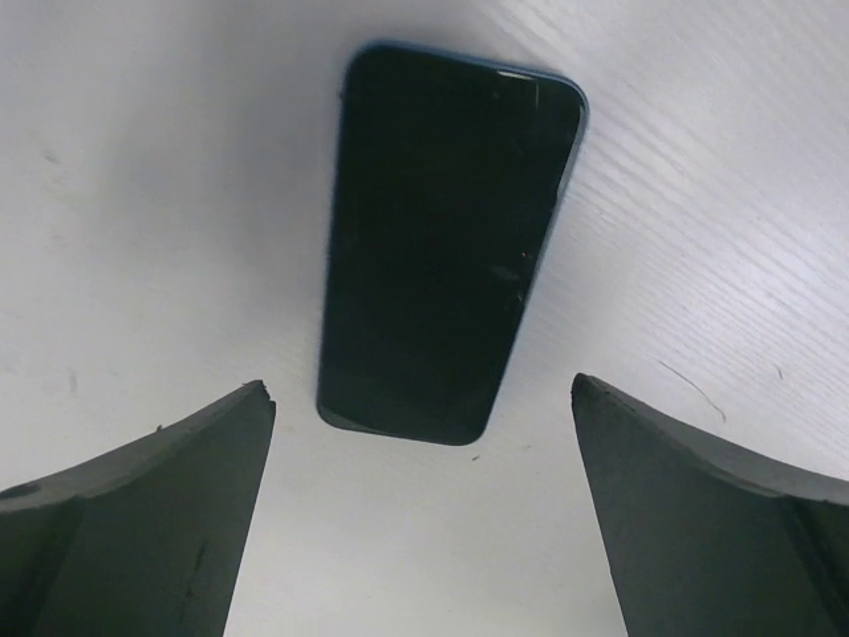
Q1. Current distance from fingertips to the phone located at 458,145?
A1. 73mm.

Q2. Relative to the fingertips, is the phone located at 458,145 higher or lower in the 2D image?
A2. Higher.

